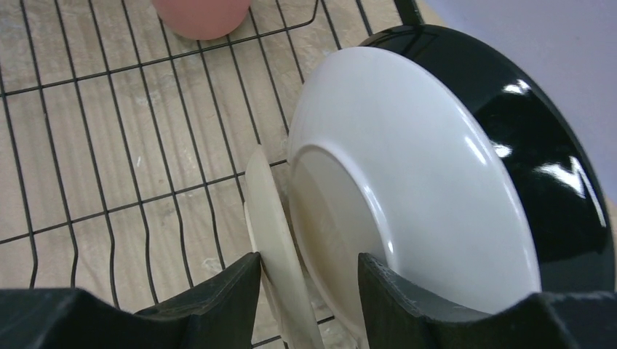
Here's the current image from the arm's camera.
fingertips to the white plate at [284, 283] under 3.6 centimetres? Yes or no?
yes

Estimate the straight-line distance from the gripper tips to the glossy black dish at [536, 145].
Looks like 9.9 centimetres.

